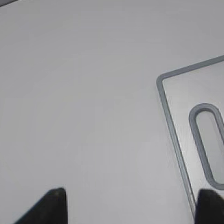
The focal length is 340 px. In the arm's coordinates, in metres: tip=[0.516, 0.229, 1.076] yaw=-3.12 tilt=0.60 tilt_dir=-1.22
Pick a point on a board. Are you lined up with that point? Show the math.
Board: pixel (177, 142)
Spot straight below the gripper: (180, 201)
Gap right in the image ≈ -0.001 m
Gap up in the image ≈ 0.074 m
Image right, in the arm's axes = (cos(yaw), sin(yaw)) = (cos(-3.12), sin(-3.12)) = (-1.000, -0.022)
Image up, in the arm's axes = (-sin(yaw), cos(yaw)) = (0.022, -1.000)
Move = gap right × image right + gap up × image up = -0.001 × (-1.000, -0.022) + 0.074 × (0.022, -1.000) = (0.003, -0.074) m
Goal = tip + move = (0.516, 0.229) + (0.003, -0.074) = (0.519, 0.155) m
Distance to move = √(0.003² + (-0.074)²) = 0.074 m
Lined up (within 0.02 m)? 0.074 ≥ 0.02, so no
